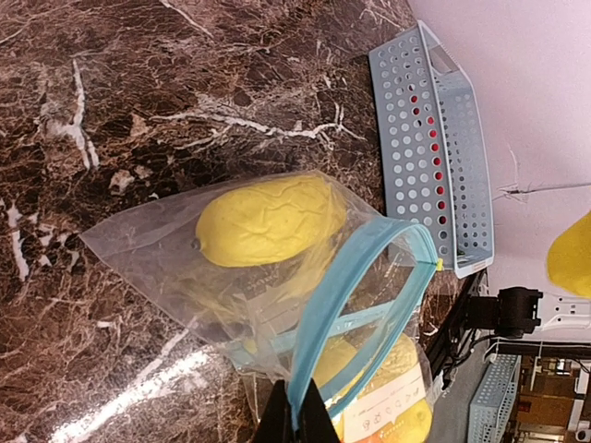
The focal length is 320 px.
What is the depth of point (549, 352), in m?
0.57
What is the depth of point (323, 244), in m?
0.17
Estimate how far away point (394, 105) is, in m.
0.33
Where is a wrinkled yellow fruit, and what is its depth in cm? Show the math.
Pixel: (261, 223)
Endpoints: (260, 183), (282, 260)
Size in pixels = √((282 - 260)² + (260 - 183)²) = 80 px
Real size ≈ 4.1 cm
Distance from the camera = focal length × real size / size in pixels = 320 × 4.1 / 80 = 16.4 cm
